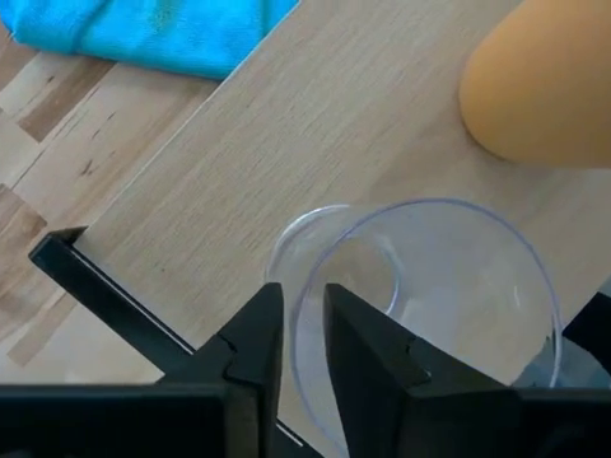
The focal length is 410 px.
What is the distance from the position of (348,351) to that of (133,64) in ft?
0.956

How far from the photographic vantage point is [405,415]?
0.059 metres

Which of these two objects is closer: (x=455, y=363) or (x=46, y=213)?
(x=455, y=363)

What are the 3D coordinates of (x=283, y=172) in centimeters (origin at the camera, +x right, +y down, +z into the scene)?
(-1.0, -2.5, 17.9)

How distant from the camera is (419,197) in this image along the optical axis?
0.634ft

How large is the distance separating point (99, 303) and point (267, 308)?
79 millimetres

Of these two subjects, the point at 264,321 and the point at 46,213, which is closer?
the point at 264,321

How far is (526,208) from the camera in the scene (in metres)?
0.205

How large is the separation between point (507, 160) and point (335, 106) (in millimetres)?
86

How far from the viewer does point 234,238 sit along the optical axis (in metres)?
0.178

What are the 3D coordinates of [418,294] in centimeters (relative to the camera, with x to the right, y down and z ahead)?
(4.8, 2.8, 18.3)

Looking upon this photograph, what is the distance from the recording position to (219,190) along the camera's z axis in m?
0.174

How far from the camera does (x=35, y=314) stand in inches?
11.81

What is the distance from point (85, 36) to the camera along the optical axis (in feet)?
0.888

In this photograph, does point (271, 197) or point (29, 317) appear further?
point (29, 317)

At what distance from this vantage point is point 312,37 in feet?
0.573

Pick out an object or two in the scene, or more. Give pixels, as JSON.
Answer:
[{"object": "small clear glass", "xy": [421, 319]}]
